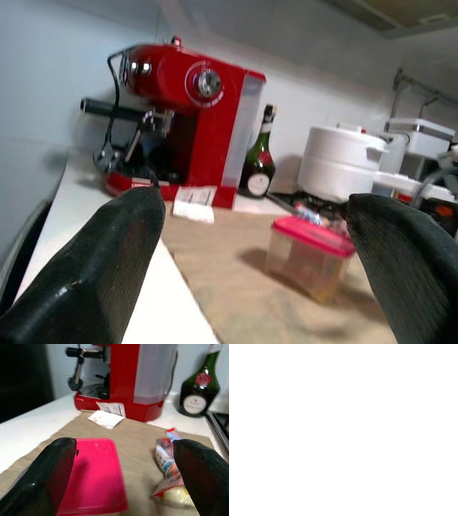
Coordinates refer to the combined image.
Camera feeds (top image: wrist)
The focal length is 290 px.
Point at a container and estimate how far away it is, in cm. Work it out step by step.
Pixel: (311, 247)
Edges: (270, 239), (342, 275)
Size in the image = √((342 − 270)² + (275 − 239)²) = 80 px
Real size ≈ 8.6 cm
Depth = focal length × real size / size in the image = 290 × 8.6 / 80 = 31.2 cm
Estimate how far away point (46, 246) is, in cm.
30.3
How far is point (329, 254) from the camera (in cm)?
29.9
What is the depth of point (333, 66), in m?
0.90
